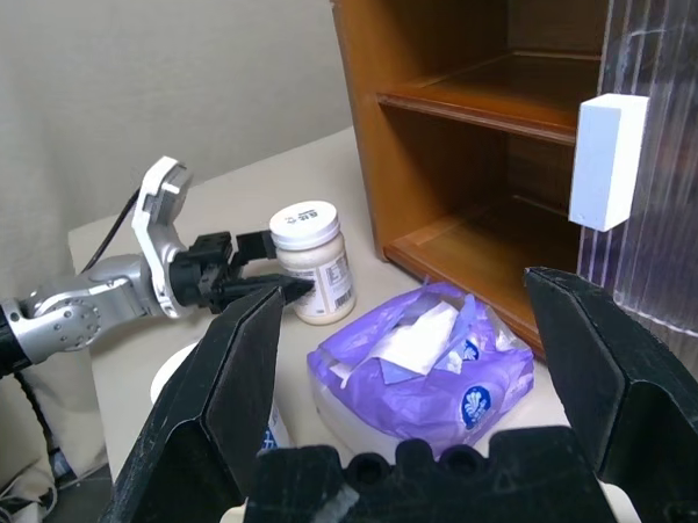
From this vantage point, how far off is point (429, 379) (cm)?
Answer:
22.8 cm
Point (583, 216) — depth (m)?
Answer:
0.184 m
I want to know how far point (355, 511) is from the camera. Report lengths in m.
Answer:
0.056 m
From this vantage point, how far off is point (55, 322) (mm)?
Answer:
332 mm
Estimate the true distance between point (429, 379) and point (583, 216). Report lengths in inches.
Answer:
4.1 in
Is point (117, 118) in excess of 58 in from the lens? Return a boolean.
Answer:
False
